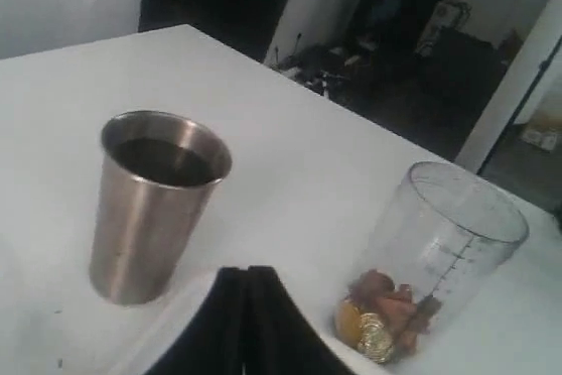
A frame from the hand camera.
### wondering how long the measuring cup is
Round it. Don't use digits.
sixteen centimetres

### Looking at this photo, what's the depth of the measuring cup? Round it. Don't use digits.
thirty-two centimetres

